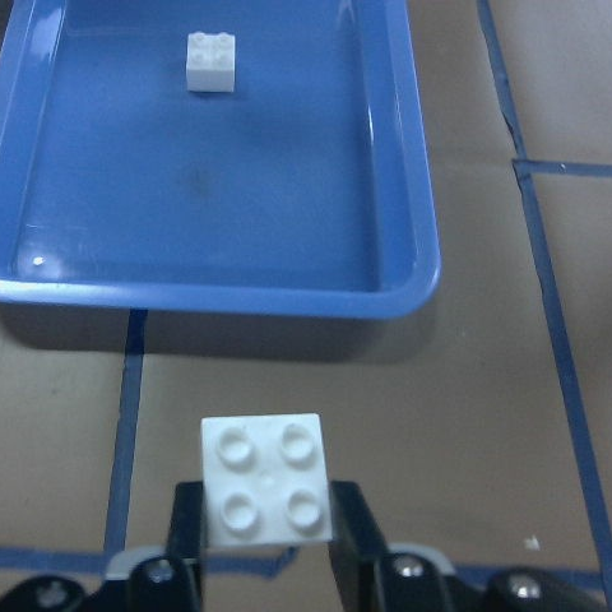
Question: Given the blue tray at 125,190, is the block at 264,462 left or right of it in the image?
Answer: right

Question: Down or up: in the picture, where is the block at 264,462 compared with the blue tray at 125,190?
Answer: down

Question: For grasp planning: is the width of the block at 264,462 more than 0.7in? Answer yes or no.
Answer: Yes.

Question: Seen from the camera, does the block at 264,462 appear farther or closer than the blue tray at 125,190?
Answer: closer

